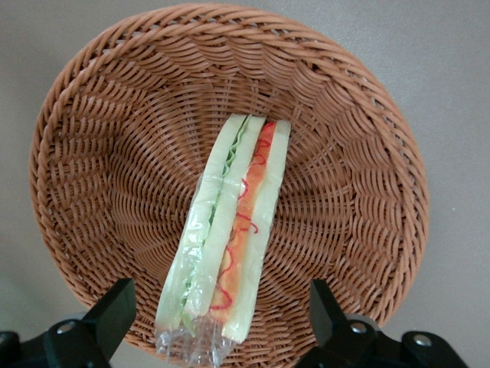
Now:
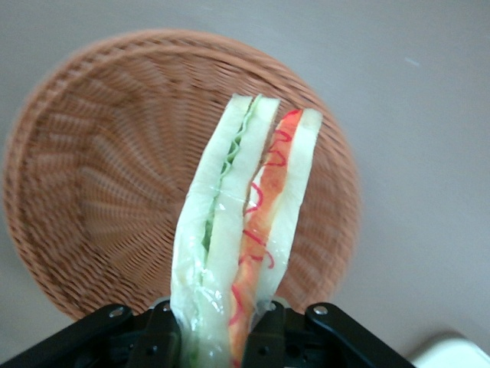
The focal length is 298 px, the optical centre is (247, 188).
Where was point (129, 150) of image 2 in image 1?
[160, 139]
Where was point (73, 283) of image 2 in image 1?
[94, 273]
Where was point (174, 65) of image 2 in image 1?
[212, 46]
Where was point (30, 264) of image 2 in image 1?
[53, 250]
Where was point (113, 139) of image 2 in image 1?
[144, 126]
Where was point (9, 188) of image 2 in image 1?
[35, 172]
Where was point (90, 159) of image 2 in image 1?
[120, 145]
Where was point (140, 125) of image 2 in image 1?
[173, 112]
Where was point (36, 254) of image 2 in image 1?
[59, 242]
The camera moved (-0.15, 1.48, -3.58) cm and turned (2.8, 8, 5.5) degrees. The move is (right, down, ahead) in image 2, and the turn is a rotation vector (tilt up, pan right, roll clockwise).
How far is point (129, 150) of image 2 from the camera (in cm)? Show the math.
Same point in image 1: (160, 139)
Lens distortion: small
Corrected for the turn = (160, 139) rotated by (-2.8, -8, -5.5) degrees = (109, 163)
Shift in x = 109 - 129 = -20 px
Pixels from centre = 109 - 247 = -138 px
Depth = (focal length · move right - pixels from centre · move ahead) / shift = (298 · (-0.15) - (-138) · (-3.58)) / (-20) = (-44.7 - 494.04) / (-20) = -538.74 / (-20) = 26.9 cm
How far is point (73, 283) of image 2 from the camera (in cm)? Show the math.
Same point in image 1: (94, 273)
Lens distortion: small
Corrected for the turn = (94, 273) rotated by (-2.8, -8, -5.5) degrees = (45, 315)
Shift in y = 315 - 283 = 32 px
Pixels from centre = 315 - 188 = 127 px
Depth = (focal length · move down - pixels from centre · move ahead) / shift = (298 · 1.48 - 127 · (-3.58)) / 32 = (441.04 - (-454.66)) / 32 = 895.7 / 32 = 28.0 cm
